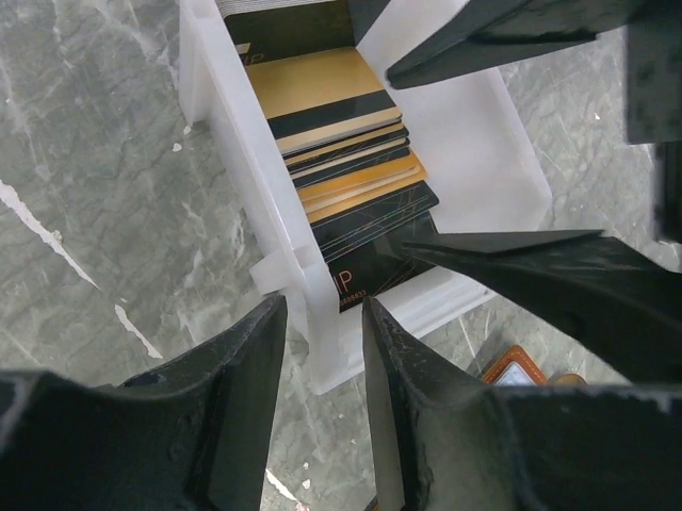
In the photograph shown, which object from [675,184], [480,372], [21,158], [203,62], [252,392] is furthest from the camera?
[480,372]

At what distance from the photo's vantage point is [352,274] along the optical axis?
212mm

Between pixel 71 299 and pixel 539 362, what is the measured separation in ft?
0.863

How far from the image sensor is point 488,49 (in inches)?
5.11

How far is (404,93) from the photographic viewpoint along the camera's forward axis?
23.1cm

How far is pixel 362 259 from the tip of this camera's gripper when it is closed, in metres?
0.069

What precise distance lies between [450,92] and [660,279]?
0.137 metres

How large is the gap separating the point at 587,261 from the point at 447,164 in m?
0.115

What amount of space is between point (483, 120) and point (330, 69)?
8.6 centimetres

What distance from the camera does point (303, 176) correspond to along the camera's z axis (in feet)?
0.672

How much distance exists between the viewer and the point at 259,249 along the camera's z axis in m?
0.212

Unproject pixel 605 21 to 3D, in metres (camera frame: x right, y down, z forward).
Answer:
(0.080, -0.072, 0.125)

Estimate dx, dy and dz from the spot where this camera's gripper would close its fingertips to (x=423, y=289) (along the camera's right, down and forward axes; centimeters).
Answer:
(3.9, -0.4, 5.3)

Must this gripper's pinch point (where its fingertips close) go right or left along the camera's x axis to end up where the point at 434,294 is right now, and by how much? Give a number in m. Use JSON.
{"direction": "right", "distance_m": 0.043}

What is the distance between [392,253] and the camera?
8.74 inches

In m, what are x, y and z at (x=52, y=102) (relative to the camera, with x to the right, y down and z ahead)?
(-0.130, -0.070, 0.187)

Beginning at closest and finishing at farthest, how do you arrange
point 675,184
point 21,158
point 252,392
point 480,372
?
point 252,392 < point 675,184 < point 21,158 < point 480,372

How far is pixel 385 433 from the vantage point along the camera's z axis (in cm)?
8.5

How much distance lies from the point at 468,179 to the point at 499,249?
0.279 feet

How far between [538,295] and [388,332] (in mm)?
44

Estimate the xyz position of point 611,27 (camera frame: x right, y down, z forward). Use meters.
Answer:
(0.086, -0.074, 0.131)

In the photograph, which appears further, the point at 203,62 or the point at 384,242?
the point at 384,242

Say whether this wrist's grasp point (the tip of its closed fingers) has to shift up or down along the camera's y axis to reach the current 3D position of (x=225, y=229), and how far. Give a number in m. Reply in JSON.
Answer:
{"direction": "up", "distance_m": 0.033}

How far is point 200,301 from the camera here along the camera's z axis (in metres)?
0.197

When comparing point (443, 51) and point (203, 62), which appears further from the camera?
point (203, 62)

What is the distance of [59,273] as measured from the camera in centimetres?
17.8

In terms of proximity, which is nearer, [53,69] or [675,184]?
[675,184]
